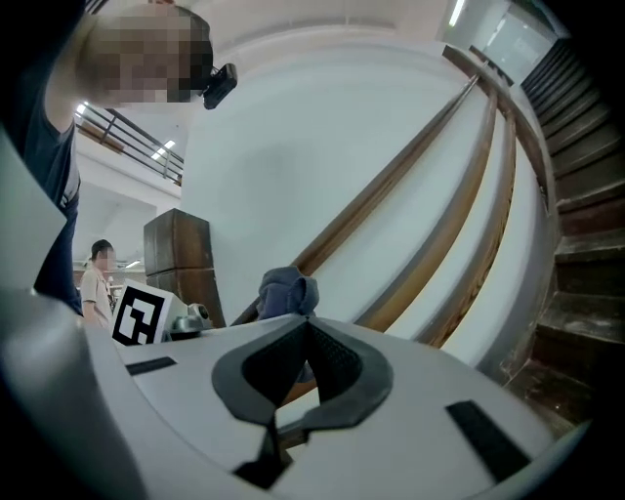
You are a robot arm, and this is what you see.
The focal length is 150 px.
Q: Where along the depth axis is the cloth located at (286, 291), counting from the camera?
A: Close to 15.1 cm.
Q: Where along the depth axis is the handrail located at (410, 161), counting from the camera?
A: Close to 28.7 cm.
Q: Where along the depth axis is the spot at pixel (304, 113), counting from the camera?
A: Close to 42.3 cm.
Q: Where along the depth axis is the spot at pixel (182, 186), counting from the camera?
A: Close to 44.5 cm.
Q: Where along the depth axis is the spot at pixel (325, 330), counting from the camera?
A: Close to 8.4 cm.
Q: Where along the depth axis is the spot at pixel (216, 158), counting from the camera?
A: Close to 43.8 cm.
